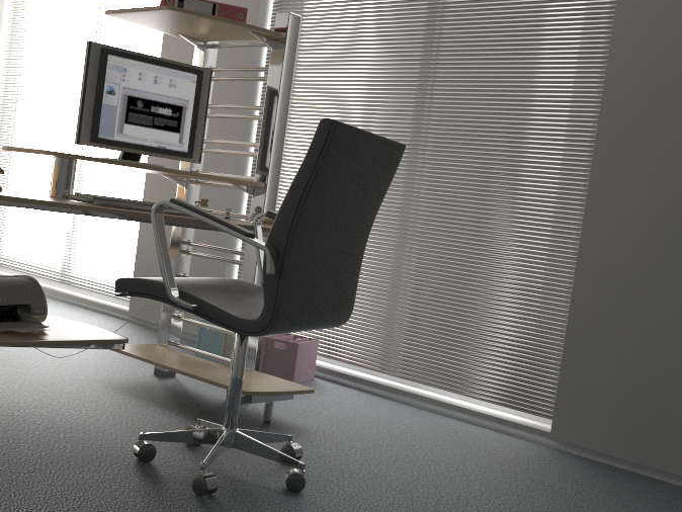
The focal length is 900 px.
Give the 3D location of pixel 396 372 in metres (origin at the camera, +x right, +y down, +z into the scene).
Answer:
(0.26, 0.55, 4.23)

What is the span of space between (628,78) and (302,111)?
1.76 meters

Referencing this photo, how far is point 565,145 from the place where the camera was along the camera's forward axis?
3.75 meters

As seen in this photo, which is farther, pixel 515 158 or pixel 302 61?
pixel 302 61

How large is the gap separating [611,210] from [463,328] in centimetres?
85

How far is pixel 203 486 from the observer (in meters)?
2.40

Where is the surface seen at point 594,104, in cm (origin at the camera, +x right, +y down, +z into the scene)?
(103, -61, 369)

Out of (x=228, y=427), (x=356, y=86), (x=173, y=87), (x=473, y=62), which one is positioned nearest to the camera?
(x=228, y=427)

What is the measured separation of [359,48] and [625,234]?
5.54 feet

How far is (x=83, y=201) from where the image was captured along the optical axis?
9.26 ft

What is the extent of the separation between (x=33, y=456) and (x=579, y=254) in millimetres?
2200

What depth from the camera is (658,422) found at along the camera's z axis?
3.38 meters

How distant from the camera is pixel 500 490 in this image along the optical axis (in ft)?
9.50

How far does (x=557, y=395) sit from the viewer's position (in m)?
3.64

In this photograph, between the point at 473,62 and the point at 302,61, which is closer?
the point at 473,62

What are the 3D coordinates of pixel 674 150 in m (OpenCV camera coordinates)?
(1.24, -0.39, 3.40)

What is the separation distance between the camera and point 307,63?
4.70 meters

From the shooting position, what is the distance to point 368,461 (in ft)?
9.86

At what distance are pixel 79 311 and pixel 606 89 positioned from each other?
344 centimetres

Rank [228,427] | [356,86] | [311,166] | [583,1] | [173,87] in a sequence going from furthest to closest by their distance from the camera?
[356,86] > [583,1] > [173,87] > [228,427] > [311,166]

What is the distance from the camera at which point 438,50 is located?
417cm

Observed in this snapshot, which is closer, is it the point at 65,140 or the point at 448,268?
the point at 448,268

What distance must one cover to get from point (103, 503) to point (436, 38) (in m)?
2.74
